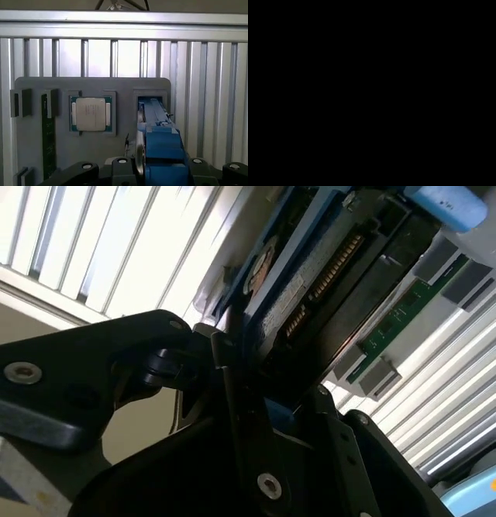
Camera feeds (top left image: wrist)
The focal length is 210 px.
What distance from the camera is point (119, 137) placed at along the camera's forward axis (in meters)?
0.281

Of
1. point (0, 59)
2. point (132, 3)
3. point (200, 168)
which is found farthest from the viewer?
point (132, 3)

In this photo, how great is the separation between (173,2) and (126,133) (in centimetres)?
94.5

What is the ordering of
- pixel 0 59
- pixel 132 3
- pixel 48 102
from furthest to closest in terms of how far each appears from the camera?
1. pixel 132 3
2. pixel 0 59
3. pixel 48 102

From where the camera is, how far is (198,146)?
0.923 feet

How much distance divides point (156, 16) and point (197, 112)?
0.459 feet

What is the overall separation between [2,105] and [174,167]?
27.6 centimetres

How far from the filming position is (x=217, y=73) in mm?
270

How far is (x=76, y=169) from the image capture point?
9.8 cm

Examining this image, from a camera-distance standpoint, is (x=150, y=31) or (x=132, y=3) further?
(x=132, y=3)

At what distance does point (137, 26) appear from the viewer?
0.891 ft

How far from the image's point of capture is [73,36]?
0.917 feet

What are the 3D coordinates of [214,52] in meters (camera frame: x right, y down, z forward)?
(0.120, -0.054, 0.267)

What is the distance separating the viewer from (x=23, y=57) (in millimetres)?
287

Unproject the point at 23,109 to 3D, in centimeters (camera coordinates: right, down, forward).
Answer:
(-12.5, 2.1, 26.9)

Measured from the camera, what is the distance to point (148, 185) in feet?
0.329

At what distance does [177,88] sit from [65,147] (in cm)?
17.1

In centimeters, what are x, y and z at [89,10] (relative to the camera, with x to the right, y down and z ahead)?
(-4.6, -11.0, 27.4)

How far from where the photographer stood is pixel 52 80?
0.918 ft

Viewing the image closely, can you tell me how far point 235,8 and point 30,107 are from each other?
110.1 cm

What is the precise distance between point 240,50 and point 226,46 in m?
0.020

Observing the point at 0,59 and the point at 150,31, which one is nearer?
the point at 150,31

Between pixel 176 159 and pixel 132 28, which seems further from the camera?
pixel 132 28
